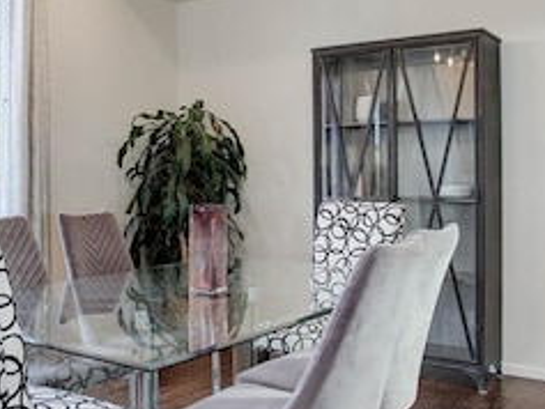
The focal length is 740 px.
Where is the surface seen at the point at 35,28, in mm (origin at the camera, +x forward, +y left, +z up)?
(4204, 1415, 1052)

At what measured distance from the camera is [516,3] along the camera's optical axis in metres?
4.49

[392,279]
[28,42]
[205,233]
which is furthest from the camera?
[28,42]

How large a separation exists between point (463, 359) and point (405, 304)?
7.63ft

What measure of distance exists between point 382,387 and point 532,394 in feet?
7.97

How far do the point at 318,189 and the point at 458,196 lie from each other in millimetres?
807

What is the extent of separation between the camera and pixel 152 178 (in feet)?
16.5

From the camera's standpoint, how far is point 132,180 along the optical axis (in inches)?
206

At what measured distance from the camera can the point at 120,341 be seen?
6.89ft

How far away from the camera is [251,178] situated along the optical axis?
540 centimetres

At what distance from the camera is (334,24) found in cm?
501

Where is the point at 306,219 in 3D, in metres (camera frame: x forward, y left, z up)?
(5.18, -0.20, -0.09)

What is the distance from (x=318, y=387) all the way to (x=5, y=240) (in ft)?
5.72

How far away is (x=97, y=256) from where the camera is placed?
3491mm

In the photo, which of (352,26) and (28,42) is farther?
(352,26)

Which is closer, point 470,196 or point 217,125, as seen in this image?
point 470,196

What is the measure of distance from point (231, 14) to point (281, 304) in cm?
332

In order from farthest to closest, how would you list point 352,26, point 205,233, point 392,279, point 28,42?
point 352,26, point 28,42, point 205,233, point 392,279

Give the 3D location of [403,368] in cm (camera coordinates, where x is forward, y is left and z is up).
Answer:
(238, -38, -49)

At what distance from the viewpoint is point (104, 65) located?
16.2 feet

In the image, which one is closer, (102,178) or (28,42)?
(28,42)

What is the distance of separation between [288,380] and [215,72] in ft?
10.9

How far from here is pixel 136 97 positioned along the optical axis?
5259mm
